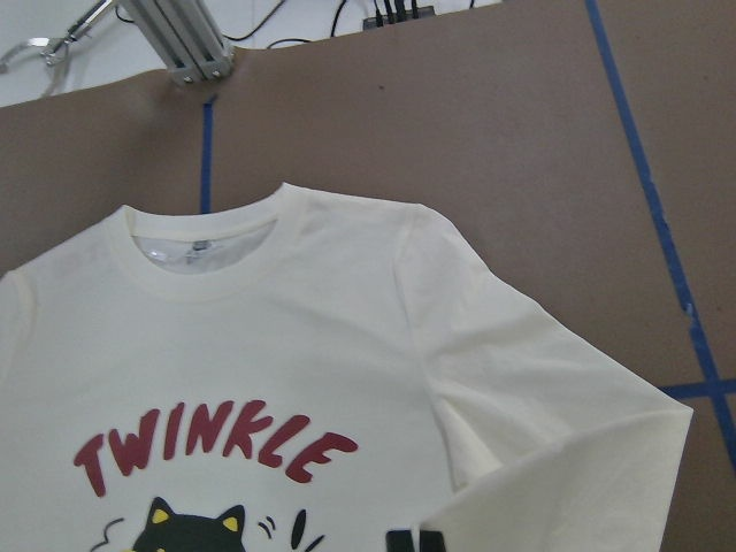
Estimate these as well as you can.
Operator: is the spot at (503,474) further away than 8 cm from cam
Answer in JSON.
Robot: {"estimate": true}
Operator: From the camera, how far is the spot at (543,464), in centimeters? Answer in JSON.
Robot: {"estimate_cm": 20.1}
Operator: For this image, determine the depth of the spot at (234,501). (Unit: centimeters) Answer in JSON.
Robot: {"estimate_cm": 41.0}
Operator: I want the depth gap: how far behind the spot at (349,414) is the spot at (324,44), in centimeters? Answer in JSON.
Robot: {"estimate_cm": 14.8}
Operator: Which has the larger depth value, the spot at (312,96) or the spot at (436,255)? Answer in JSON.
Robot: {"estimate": "spot at (312,96)"}
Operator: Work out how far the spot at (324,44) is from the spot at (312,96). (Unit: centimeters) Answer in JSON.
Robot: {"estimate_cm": 6.7}
